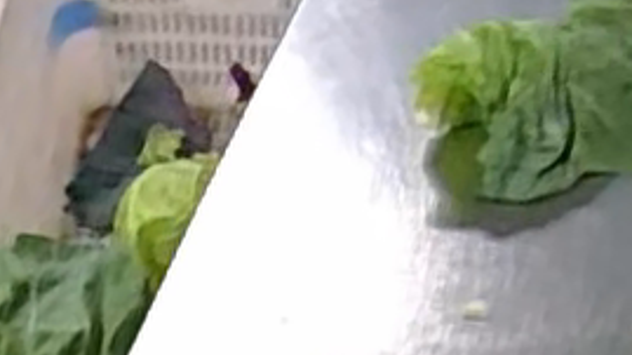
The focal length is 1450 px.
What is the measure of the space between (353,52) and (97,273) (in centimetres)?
16.9

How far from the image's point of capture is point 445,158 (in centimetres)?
61.9

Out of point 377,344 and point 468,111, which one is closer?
point 377,344

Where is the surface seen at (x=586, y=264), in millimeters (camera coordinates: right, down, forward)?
(110, 35, 583)

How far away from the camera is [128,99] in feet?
5.578

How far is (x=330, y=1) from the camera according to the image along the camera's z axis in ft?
2.276

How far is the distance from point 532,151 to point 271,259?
0.380ft

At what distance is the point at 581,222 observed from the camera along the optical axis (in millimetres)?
596

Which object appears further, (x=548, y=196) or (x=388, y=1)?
(x=388, y=1)

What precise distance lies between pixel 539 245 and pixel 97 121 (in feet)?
3.903

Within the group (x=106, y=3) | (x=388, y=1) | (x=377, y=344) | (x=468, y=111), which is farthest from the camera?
(x=106, y=3)

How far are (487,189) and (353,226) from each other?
57 mm

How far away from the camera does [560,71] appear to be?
0.599m

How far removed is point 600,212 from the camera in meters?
0.600

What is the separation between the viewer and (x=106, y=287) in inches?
28.15

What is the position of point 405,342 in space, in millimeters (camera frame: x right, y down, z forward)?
(34, 63, 553)

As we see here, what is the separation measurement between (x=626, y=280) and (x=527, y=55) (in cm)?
10.2

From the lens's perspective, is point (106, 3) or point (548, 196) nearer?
point (548, 196)

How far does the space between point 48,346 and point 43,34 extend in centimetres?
97.4

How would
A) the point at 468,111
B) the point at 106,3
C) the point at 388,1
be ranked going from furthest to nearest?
the point at 106,3 → the point at 388,1 → the point at 468,111

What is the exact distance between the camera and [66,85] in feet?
5.508

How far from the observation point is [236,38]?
5.576ft

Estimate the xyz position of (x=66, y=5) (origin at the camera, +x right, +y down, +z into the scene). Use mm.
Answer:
(-272, -188, 1635)
